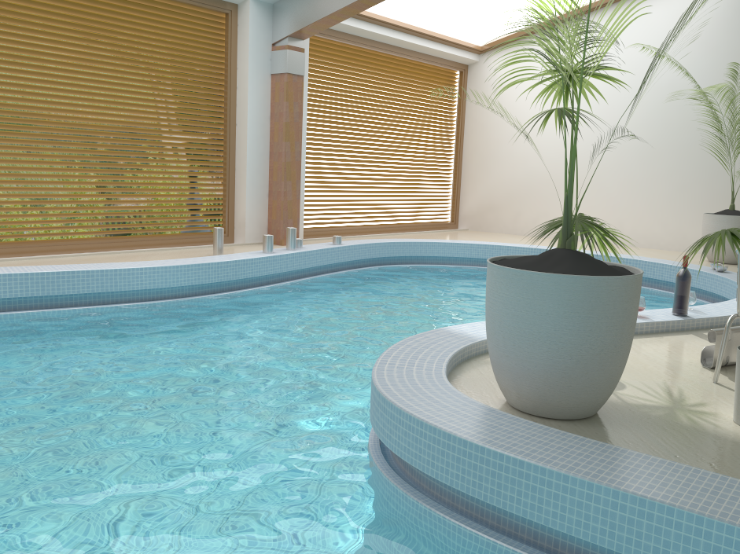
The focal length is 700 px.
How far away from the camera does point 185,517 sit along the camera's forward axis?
8.31 feet

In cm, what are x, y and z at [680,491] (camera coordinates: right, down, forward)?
(96, 66, 216)

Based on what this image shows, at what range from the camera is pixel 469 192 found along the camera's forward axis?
1296cm

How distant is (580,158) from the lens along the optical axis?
11.5 meters

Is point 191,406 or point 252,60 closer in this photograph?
point 191,406

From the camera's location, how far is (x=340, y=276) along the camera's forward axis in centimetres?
843

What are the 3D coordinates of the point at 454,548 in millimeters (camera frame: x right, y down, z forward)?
(292, 937, 2410)

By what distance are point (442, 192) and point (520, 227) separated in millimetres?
1639

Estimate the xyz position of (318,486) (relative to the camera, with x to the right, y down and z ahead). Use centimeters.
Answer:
(-21, 85, 283)

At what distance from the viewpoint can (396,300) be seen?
700 centimetres

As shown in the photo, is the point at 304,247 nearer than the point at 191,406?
No

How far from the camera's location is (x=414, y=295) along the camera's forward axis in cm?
731

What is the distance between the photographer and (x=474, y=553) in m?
2.39

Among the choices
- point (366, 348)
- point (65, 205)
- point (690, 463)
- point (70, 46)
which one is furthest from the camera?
point (65, 205)

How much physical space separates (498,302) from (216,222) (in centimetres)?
678

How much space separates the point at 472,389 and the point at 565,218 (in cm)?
93

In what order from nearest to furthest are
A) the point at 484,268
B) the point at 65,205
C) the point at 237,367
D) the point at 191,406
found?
the point at 191,406, the point at 237,367, the point at 484,268, the point at 65,205

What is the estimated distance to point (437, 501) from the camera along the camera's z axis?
2.75 metres

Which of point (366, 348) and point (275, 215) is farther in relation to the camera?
point (275, 215)

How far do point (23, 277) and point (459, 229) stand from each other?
333 inches

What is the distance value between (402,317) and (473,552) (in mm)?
3863

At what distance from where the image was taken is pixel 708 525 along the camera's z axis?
2.02 meters

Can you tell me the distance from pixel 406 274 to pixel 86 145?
403cm
